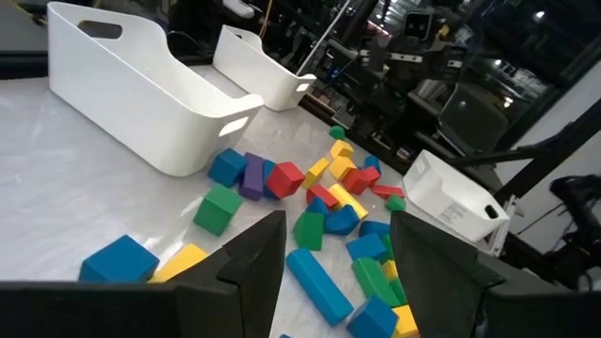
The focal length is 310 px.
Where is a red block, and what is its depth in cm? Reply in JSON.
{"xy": [286, 177], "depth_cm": 35.2}
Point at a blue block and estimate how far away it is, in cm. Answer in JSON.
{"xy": [329, 299], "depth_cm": 27.8}
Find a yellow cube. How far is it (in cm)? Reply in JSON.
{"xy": [315, 172], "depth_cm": 43.6}
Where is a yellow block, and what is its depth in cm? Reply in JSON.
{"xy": [191, 254], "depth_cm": 23.7}
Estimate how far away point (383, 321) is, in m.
0.271
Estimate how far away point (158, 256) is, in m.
0.239
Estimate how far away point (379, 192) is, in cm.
55.6
